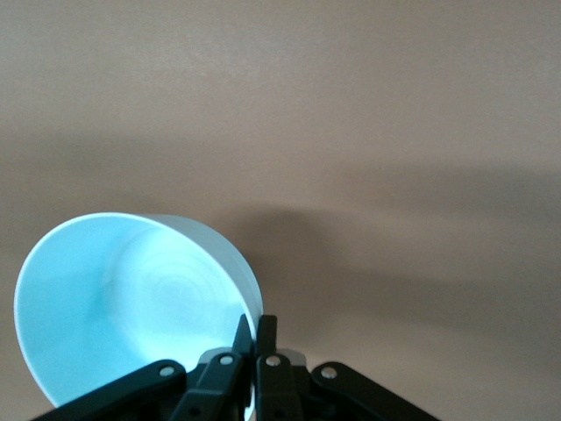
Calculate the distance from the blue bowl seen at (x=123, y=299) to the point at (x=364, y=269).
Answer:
16.0 cm.
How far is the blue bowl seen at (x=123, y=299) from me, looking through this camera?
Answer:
18.9 cm.
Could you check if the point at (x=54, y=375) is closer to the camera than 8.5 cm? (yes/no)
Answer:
No.
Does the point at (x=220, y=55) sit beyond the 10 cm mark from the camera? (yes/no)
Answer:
Yes.
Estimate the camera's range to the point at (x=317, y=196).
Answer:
24.2 cm.
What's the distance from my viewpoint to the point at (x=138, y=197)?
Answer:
27.0 cm.
